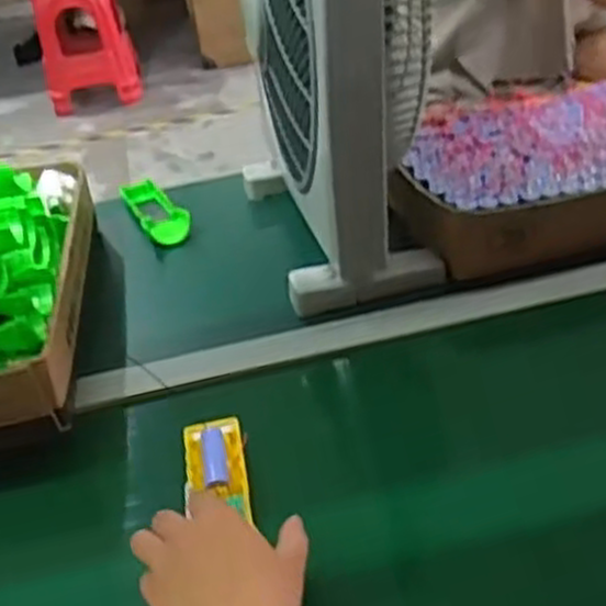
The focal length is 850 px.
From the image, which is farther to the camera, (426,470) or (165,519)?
(426,470)

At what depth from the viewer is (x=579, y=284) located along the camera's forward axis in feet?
2.616

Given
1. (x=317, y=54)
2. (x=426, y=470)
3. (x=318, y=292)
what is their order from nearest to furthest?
(x=317, y=54) → (x=318, y=292) → (x=426, y=470)

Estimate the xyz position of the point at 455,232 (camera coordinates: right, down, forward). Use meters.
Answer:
(0.138, -0.062, 0.782)

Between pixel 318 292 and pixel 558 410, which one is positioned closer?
pixel 318 292

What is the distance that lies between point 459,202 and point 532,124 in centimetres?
18.4

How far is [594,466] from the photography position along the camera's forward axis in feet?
3.066

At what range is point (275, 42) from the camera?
757mm

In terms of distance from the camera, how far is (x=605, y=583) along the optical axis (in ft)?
3.038

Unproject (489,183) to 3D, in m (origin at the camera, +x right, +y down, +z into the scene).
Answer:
(0.173, -0.107, 0.804)

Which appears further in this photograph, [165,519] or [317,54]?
[317,54]

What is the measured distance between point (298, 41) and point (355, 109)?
7.7 centimetres

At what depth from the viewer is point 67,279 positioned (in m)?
0.756

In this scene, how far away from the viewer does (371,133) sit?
0.699m

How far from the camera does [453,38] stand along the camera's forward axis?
4.430ft

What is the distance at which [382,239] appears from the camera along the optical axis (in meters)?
0.754

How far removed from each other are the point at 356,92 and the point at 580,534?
0.577m

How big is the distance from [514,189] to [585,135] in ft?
0.445

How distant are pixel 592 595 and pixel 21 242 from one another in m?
0.722

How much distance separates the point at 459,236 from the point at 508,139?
0.502ft

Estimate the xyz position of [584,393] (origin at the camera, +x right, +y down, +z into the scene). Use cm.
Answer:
(31.0, 10.1, 91.8)

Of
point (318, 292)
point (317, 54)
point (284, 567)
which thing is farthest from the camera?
point (318, 292)

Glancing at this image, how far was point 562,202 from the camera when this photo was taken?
0.772 metres
